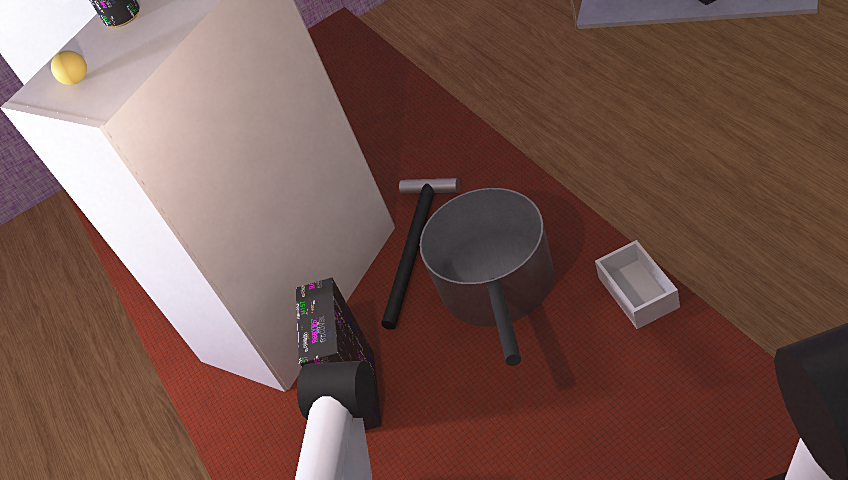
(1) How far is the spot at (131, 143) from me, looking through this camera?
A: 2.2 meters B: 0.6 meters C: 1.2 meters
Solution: C
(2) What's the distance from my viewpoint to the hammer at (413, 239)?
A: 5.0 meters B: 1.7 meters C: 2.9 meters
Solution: B
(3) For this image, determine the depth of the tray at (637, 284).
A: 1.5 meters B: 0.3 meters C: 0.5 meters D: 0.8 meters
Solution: A
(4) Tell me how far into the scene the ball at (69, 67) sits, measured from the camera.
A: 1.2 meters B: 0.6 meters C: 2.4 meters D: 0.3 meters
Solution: A
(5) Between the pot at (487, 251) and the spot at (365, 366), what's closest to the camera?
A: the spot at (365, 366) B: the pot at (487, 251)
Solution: A
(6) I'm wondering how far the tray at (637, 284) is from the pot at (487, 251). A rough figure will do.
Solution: 0.3 meters
